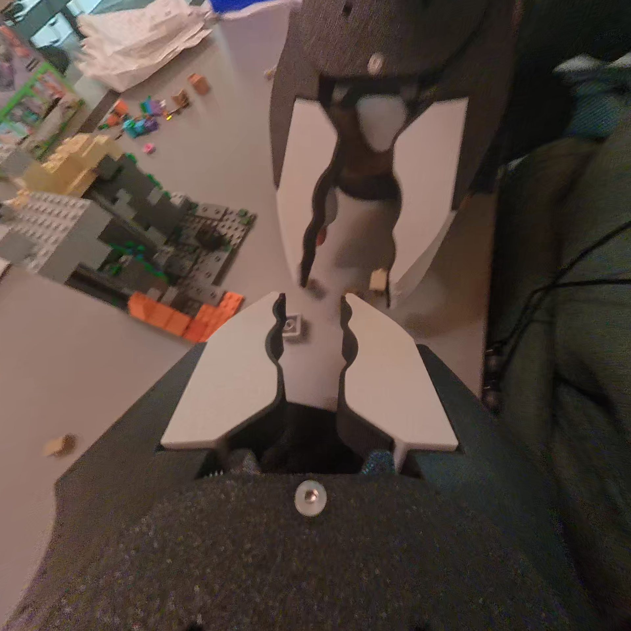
pixel <363, 198> camera distance = 0.22 m
farther one between pixel <227, 329> and pixel <538, 134> = Pixel <538, 134>
closer one (pixel <309, 328>, pixel <12, 103>) = Pixel <309, 328>
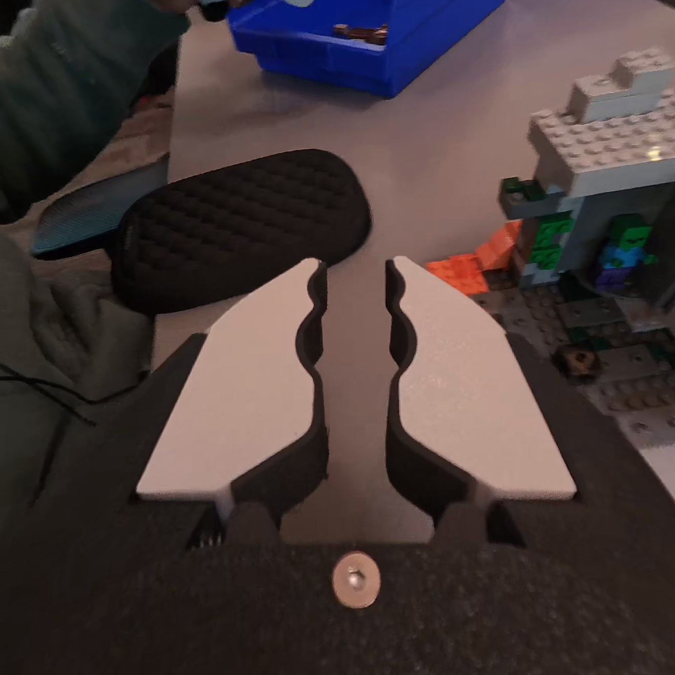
pixel <600, 496> camera distance = 0.06 m
farther one between pixel <105, 488> and pixel <113, 163> = Pixel <113, 163>
closer one (pixel <571, 480>, pixel <614, 220>) = Pixel <571, 480>
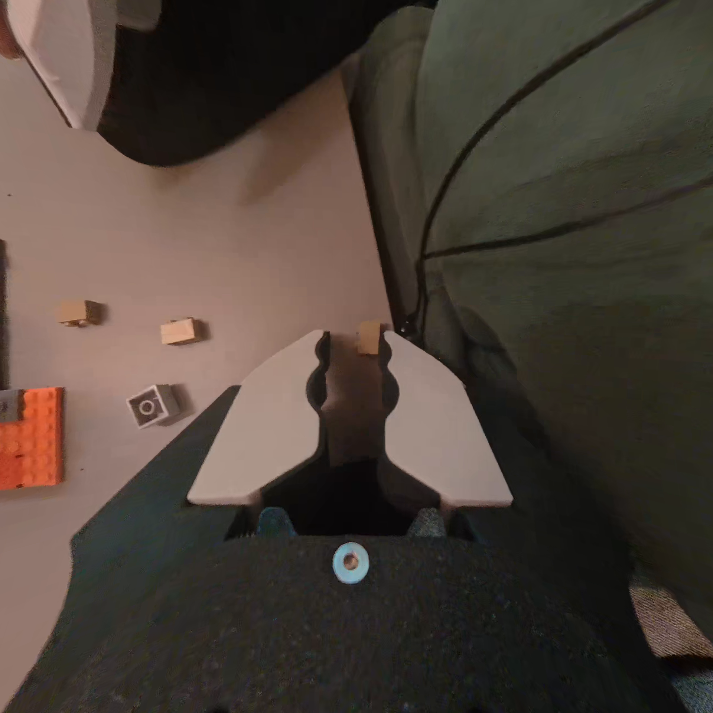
pixel <553, 391> camera distance = 0.08 m
farther one between pixel <118, 207> and pixel <39, 64> = Pixel <118, 207>
closer one (pixel <26, 514>, pixel <446, 434>) = Pixel <446, 434>
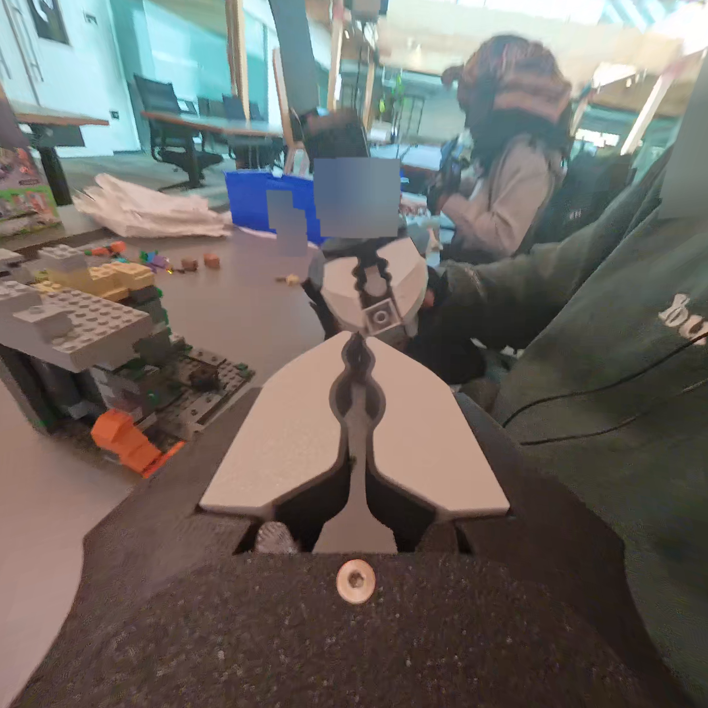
pixel <412, 54> camera distance = 4.67 m
farther one between pixel <502, 10> and pixel <515, 320> = Pixel <502, 10>
closer one (pixel <660, 531>, pixel <251, 106>) = Pixel <660, 531>
